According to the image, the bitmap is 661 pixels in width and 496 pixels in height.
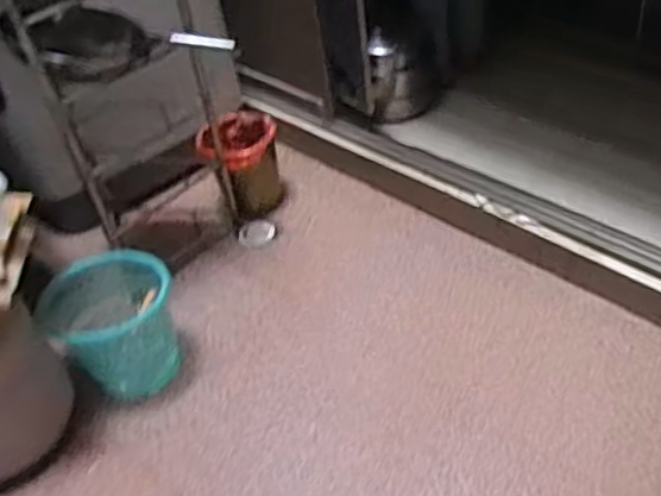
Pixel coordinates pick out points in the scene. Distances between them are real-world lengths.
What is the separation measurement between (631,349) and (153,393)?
116.1 centimetres

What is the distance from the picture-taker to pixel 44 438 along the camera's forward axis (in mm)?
1685

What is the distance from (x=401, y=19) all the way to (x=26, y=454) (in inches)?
59.69

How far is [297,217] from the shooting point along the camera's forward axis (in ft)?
7.12

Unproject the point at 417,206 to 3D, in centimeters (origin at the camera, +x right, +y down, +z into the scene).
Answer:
(27.3, -12.0, 212.3)

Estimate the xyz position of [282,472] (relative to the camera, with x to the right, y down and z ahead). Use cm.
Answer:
(-9.5, 49.2, 155.5)

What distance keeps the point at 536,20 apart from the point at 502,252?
868 mm

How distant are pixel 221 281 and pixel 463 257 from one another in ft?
2.17

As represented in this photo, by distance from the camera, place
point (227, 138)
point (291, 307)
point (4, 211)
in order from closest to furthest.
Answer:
point (4, 211)
point (291, 307)
point (227, 138)

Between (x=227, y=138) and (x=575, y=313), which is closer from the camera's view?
(x=575, y=313)

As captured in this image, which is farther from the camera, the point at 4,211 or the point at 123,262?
the point at 123,262

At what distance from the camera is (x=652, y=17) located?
85.76 inches

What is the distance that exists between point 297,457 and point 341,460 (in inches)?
3.82

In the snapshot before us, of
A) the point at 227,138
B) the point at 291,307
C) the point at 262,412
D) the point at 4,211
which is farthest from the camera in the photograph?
the point at 227,138

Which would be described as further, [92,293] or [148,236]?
[148,236]

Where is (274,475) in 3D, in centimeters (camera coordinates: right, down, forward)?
(-11.2, 49.5, 155.1)

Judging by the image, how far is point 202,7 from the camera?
2.11 meters

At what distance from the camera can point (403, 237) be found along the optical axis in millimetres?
2065

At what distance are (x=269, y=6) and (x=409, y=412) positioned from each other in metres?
1.22

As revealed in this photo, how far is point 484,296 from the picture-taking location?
187.4 cm

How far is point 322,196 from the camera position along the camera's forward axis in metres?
2.21

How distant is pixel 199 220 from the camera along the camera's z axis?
6.895 feet

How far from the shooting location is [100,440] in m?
1.68
